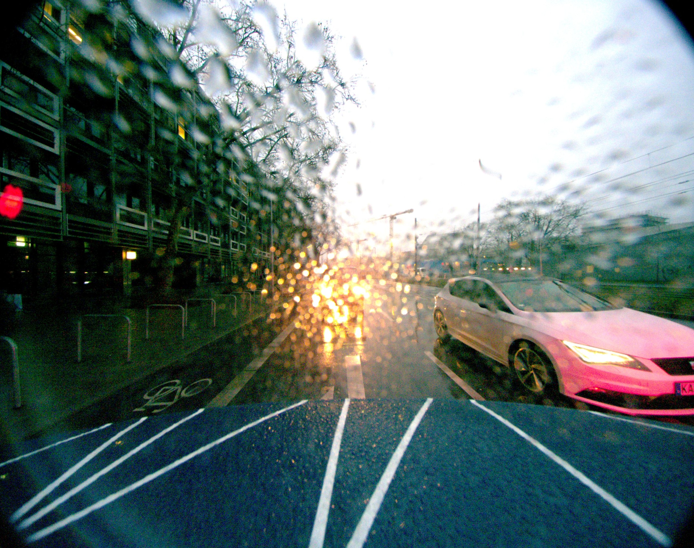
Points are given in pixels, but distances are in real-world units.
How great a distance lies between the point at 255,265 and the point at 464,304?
40.3 metres

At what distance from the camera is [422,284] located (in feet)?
90.2

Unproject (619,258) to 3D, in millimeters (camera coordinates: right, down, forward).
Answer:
(41042, -2683, 36898)

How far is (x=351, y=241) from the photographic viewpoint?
207ft

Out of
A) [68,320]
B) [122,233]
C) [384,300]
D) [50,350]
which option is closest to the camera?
[50,350]

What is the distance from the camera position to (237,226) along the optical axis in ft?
107

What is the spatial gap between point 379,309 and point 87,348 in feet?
30.1

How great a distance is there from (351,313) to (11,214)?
1472 centimetres

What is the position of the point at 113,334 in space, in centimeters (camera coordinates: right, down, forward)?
(-657, 162, 682)

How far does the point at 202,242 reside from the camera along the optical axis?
22.6 m

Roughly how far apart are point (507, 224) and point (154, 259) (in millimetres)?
64666

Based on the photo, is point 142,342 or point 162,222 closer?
point 142,342

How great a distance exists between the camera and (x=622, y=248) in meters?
36.4

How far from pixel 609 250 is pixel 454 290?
5108 cm

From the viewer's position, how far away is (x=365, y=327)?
764 centimetres

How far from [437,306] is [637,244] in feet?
160

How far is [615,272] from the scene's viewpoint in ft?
122

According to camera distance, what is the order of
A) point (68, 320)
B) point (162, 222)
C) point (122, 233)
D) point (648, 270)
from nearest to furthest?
1. point (68, 320)
2. point (122, 233)
3. point (162, 222)
4. point (648, 270)

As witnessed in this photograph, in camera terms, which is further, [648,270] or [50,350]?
[648,270]

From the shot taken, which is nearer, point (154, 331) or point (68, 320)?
point (154, 331)

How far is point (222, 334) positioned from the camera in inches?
278

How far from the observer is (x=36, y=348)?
550cm

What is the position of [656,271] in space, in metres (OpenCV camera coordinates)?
(40.77, -0.61, 32.27)
